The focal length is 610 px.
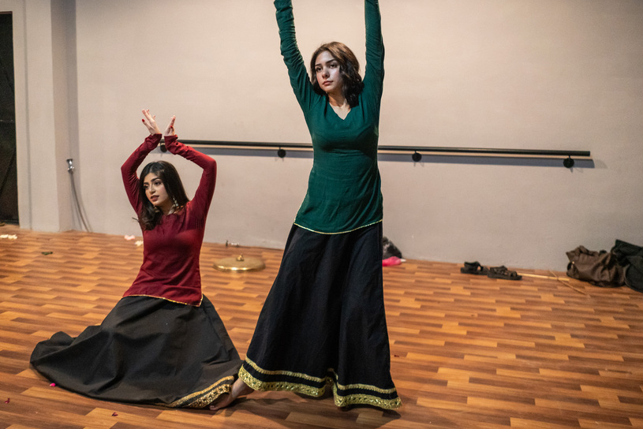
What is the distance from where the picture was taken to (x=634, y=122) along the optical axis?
16.1ft

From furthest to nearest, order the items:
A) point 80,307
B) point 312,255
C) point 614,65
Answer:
point 614,65 → point 80,307 → point 312,255

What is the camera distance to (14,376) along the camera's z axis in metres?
2.78

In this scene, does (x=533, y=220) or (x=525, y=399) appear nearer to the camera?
(x=525, y=399)

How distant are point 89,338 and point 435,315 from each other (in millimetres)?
2116

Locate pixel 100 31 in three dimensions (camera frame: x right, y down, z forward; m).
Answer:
(-2.23, -1.84, 6.13)

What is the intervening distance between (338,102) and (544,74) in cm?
326

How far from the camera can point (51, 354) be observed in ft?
9.06

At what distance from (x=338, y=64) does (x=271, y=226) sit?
143 inches

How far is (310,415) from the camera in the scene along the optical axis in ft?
8.14

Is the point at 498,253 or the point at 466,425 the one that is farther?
the point at 498,253

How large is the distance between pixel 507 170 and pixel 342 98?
3.18 meters

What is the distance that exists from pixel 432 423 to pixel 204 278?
2.58 metres

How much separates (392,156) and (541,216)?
4.46 ft

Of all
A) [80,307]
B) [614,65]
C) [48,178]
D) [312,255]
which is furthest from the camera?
[48,178]

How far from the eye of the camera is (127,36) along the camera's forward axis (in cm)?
605

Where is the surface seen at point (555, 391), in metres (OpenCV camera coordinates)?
(1.05, 0.79, 2.79)

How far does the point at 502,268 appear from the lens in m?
5.06

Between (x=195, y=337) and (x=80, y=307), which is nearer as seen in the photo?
(x=195, y=337)

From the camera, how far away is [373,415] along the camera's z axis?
8.19 ft

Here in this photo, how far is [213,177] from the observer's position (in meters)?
2.67

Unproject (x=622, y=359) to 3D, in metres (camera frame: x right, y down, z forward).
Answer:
(1.55, 0.75, 3.20)

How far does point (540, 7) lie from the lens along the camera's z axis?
5.01m
